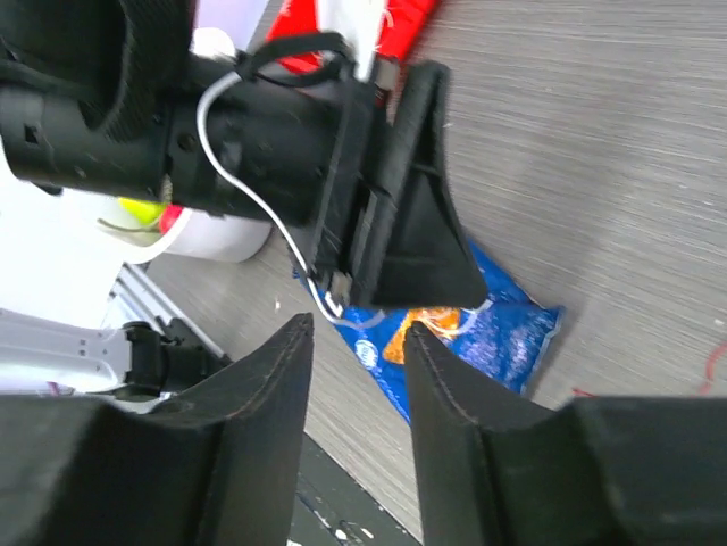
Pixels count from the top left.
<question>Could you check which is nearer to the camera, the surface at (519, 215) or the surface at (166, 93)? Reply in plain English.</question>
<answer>The surface at (166, 93) is closest.</answer>
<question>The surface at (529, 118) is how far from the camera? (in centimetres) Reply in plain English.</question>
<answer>It's 43.1 cm away.</answer>
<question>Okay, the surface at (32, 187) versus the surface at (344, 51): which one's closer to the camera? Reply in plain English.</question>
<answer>Going with the surface at (344, 51).</answer>
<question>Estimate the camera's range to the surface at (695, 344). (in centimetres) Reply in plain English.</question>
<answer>Looks like 32.4 cm.</answer>
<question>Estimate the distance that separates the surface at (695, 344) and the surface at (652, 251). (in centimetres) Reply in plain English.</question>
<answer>Best guess: 7.5 cm.</answer>
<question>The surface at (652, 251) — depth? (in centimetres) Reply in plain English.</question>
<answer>Its depth is about 35.0 cm.</answer>
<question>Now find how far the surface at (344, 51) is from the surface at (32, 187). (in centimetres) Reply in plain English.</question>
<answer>About 71.4 cm, straight-line.</answer>
